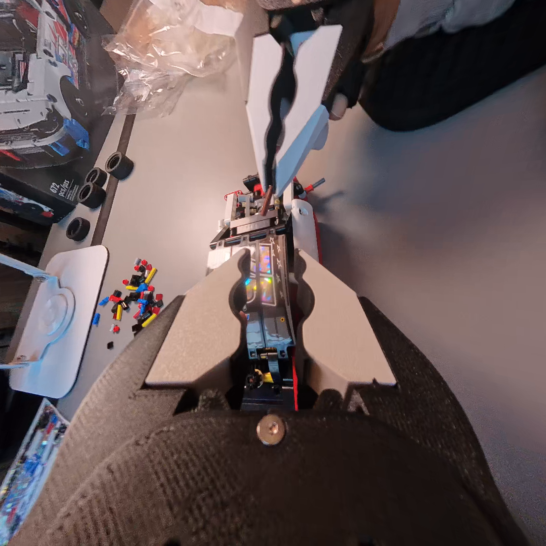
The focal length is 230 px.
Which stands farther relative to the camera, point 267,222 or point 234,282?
point 267,222

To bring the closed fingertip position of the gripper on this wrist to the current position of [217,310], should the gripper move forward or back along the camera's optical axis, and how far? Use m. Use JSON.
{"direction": "back", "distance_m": 0.065}

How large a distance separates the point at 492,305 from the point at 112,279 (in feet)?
1.46

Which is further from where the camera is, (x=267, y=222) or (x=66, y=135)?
(x=66, y=135)

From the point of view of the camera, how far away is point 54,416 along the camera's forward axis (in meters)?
0.31

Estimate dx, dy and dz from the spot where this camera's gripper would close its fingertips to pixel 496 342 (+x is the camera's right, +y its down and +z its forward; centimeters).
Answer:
(16.1, 6.5, 1.3)

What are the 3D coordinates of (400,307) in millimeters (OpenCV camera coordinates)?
(108, 29, 195)

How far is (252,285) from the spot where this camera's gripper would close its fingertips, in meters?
0.04

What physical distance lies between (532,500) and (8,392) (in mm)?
619

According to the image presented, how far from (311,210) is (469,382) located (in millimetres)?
180

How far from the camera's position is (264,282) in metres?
0.17

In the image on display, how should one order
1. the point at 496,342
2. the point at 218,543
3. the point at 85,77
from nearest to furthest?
1. the point at 218,543
2. the point at 496,342
3. the point at 85,77

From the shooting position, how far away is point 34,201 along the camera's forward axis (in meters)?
0.41

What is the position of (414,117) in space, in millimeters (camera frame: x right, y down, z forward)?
(138, -152, 223)

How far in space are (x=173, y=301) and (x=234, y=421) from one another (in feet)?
0.18

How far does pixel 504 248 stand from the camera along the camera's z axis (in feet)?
0.59

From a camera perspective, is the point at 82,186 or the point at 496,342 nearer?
the point at 496,342

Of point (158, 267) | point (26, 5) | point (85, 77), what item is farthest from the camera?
point (85, 77)

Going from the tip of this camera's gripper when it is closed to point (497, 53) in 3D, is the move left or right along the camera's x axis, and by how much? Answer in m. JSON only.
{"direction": "right", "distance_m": 0.197}

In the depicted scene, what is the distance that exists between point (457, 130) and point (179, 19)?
1.526ft

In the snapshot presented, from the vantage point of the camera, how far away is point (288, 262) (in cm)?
18.6

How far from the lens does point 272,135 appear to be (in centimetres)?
17.2

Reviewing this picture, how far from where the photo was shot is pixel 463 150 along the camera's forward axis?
0.21 metres

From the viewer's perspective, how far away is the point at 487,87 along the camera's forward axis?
207mm

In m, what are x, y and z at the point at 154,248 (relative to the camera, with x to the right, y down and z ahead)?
(-0.172, -0.035, 0.331)

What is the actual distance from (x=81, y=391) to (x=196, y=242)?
0.25 metres

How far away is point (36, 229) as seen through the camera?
1687 millimetres
